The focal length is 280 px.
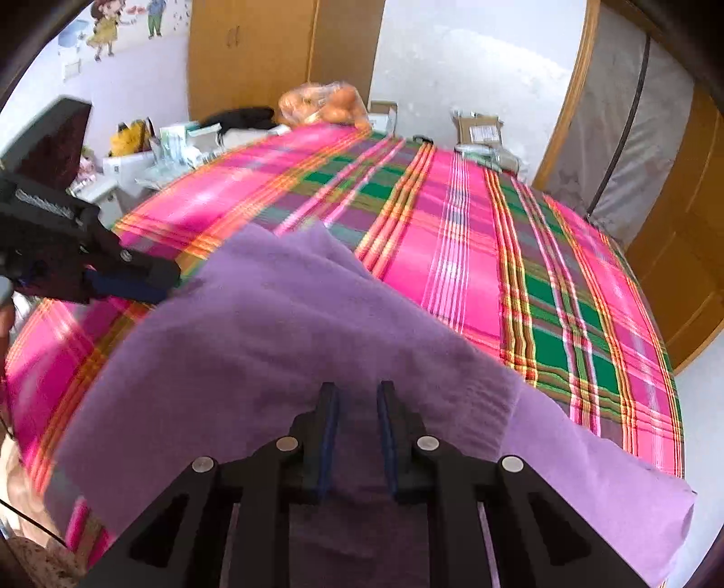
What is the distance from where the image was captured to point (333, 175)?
1.038ft

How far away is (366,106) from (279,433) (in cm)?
157.7

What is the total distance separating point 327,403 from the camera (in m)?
0.099

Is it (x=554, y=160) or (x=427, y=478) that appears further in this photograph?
(x=554, y=160)

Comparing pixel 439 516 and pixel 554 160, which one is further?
pixel 554 160

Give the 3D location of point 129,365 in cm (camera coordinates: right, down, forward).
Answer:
(-13.5, 2.8, 11.9)

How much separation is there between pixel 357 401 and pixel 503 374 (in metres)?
0.071

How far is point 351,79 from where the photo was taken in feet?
3.061

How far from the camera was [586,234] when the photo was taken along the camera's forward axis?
1.200ft

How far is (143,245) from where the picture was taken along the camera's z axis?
8.04 inches

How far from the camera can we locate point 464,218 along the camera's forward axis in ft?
0.947

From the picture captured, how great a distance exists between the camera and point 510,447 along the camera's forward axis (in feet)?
0.354

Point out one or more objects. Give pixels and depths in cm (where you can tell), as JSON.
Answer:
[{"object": "purple fleece garment", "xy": [281, 326], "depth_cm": 14.4}, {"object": "plastic-covered doorway", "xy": [629, 149]}]

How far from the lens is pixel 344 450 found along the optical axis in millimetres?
108

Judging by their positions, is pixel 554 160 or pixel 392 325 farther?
pixel 554 160

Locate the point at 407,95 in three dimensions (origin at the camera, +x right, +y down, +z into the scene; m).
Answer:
(0.246, -1.130, 1.065)

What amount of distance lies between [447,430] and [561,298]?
0.717 feet

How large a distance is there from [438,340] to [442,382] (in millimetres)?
25
